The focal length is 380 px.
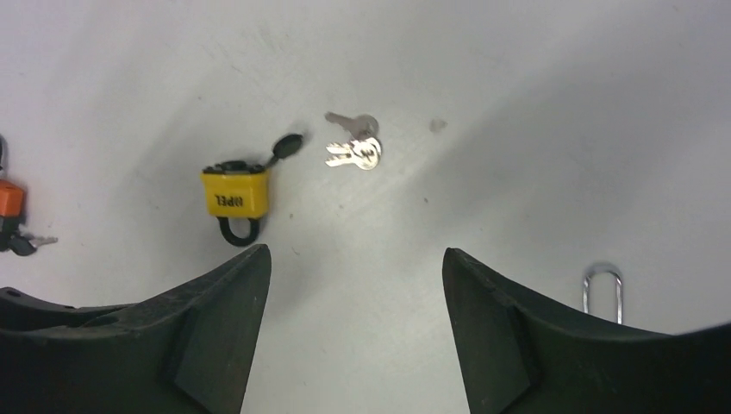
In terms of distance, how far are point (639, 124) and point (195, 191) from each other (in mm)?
328

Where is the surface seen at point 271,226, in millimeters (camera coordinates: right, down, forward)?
(-75, 16, 305)

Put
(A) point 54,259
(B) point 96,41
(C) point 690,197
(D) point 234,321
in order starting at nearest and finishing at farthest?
(D) point 234,321 < (C) point 690,197 < (B) point 96,41 < (A) point 54,259

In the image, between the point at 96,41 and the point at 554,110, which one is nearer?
the point at 554,110

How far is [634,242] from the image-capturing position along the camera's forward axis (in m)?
0.24

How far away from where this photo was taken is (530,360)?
0.07 m

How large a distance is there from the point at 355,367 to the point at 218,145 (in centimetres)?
21.4

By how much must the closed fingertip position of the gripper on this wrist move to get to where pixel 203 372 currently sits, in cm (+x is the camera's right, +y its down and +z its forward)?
(-3.4, 2.0, -6.3)

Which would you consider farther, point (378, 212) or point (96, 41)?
point (96, 41)

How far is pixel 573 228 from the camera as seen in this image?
0.801ft

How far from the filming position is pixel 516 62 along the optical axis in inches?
9.35

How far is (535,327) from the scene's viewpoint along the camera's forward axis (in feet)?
0.23

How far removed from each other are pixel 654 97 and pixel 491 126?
3.68 inches

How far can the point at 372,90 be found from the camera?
0.27 meters

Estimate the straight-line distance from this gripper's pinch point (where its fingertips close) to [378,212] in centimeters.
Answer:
13.1

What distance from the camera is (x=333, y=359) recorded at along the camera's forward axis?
1.019ft

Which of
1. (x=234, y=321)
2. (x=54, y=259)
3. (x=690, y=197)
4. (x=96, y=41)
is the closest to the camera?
(x=234, y=321)

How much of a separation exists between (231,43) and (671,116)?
303 mm

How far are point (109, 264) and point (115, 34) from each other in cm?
21.2

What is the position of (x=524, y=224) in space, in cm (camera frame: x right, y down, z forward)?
(10.9, 1.2, 25.2)

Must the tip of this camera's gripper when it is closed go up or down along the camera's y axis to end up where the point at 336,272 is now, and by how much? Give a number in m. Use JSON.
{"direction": "down", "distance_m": 0.034}

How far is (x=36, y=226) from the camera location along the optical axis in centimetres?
38.1

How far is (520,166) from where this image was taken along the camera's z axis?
247 mm

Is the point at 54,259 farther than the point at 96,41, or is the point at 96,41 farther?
the point at 54,259

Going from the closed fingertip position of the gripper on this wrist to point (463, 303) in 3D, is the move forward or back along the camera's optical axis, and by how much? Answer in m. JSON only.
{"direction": "back", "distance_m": 0.029}

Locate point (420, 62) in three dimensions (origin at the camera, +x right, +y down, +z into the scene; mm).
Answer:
(39, -97, 253)

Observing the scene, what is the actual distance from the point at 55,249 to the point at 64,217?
0.127 ft
